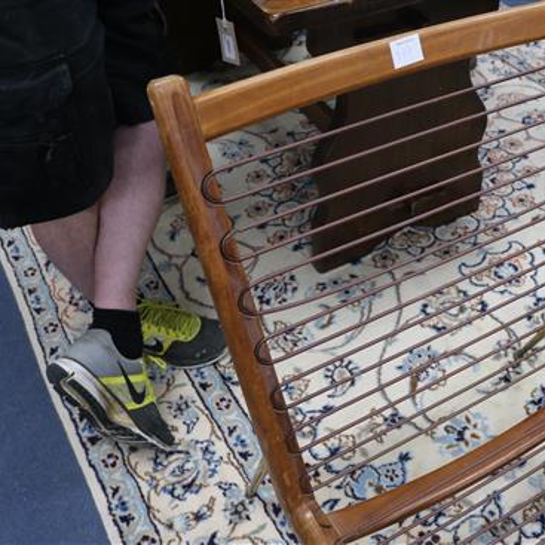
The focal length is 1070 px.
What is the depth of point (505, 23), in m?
1.332
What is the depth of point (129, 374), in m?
1.807
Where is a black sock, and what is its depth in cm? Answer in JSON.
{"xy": [121, 330], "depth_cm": 181.3}
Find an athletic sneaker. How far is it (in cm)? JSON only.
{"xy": [110, 389], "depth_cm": 177.8}
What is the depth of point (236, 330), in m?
1.279
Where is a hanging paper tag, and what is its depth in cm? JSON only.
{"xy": [227, 42], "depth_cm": 181.8}
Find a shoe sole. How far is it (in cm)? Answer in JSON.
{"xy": [95, 398], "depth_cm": 175.2}
